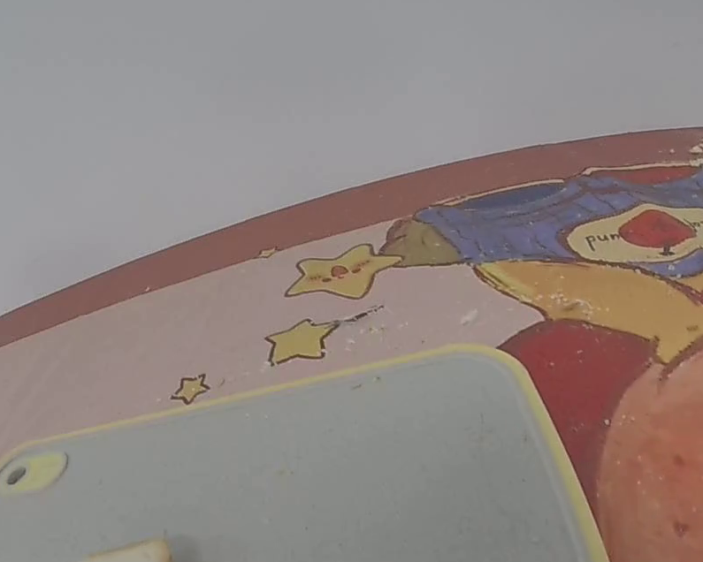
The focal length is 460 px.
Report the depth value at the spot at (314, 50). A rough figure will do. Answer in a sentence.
Relative to the camera, the spot at (314, 50) sits at a depth of 38 centimetres.
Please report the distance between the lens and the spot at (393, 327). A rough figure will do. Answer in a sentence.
From the viewpoint of this photo, the spot at (393, 327) is 22 centimetres away.
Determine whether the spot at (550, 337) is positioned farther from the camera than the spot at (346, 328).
No.
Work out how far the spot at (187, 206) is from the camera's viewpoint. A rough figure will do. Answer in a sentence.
The spot at (187, 206) has a depth from the camera of 43 centimetres.
